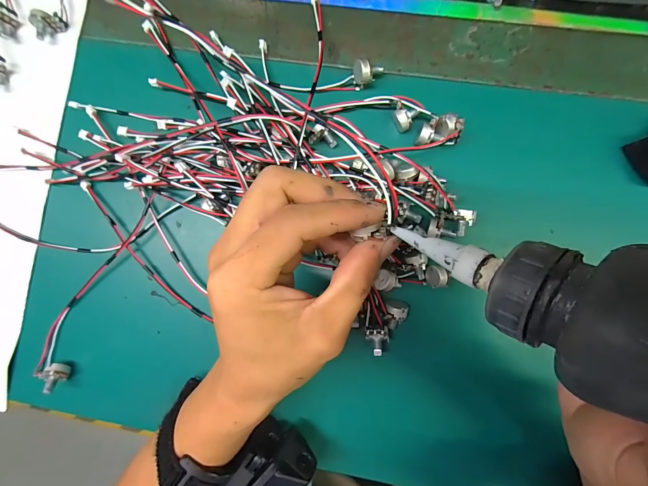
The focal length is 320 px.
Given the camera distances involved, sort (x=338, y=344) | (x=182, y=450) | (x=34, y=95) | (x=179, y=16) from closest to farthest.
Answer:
(x=338, y=344) → (x=182, y=450) → (x=179, y=16) → (x=34, y=95)

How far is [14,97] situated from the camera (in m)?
0.275

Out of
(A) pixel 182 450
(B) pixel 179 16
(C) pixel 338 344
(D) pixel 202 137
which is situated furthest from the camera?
(B) pixel 179 16

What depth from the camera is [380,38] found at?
9.71 inches

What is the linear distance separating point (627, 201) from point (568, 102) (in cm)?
8.4

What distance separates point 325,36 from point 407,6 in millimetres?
74

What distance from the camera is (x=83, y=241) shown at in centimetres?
29.4

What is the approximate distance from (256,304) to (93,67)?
10.88 inches

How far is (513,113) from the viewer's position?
0.239 m

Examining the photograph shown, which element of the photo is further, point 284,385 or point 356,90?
point 356,90

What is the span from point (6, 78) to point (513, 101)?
409 millimetres

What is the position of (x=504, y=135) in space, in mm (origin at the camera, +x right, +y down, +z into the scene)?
(139, -82, 243)

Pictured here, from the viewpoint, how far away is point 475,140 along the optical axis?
0.806 ft

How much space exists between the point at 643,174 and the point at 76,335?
0.449m

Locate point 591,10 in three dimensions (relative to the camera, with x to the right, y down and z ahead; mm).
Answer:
(211, -185, 251)

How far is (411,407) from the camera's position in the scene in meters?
0.228

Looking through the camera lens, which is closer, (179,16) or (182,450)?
(182,450)

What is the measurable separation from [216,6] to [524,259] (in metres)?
0.296

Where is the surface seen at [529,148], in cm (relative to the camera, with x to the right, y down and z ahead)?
(15.6, -7.2, 24.1)

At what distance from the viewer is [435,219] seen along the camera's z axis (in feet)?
0.738

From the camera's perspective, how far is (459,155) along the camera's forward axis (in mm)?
247

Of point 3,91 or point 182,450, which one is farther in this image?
point 3,91

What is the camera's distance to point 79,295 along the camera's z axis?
0.852ft
